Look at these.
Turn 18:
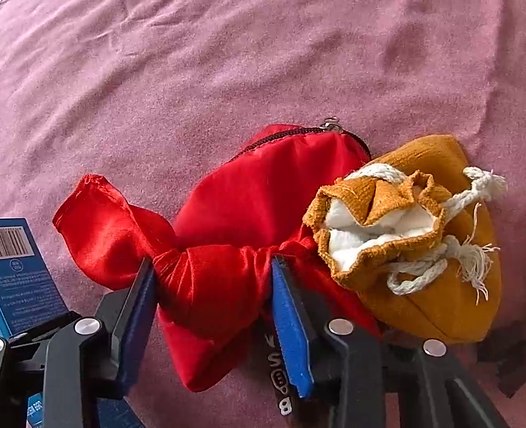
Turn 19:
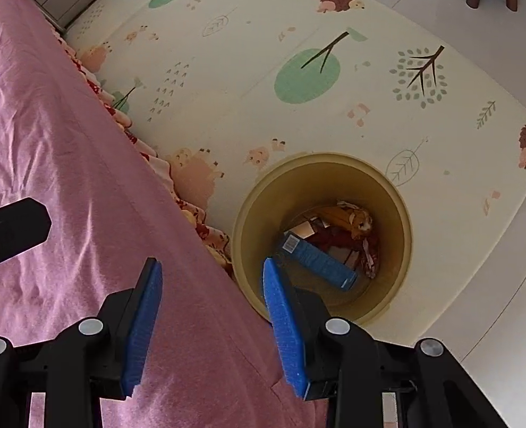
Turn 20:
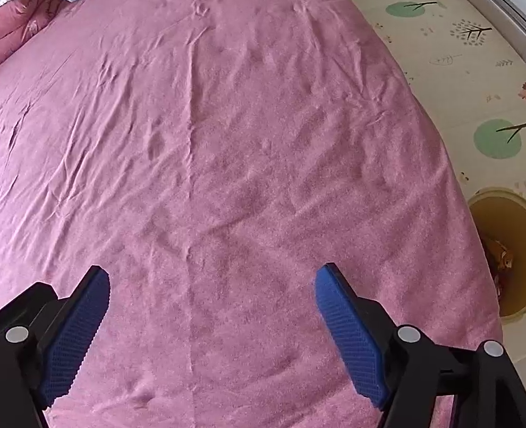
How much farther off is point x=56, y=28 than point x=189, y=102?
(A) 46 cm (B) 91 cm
(A)
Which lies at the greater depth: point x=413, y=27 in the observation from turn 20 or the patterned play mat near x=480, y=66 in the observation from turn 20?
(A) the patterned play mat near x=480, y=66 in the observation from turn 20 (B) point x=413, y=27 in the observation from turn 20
(B)
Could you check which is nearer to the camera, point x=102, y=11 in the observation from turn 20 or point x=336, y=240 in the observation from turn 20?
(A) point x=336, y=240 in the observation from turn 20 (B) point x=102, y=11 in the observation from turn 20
(A)
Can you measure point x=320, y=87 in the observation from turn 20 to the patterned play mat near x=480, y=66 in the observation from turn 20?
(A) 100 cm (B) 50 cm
(A)
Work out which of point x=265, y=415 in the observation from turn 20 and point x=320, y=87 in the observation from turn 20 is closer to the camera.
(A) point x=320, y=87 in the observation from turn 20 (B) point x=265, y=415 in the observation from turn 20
(B)
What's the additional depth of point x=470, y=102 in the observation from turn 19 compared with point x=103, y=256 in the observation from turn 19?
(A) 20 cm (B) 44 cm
(B)
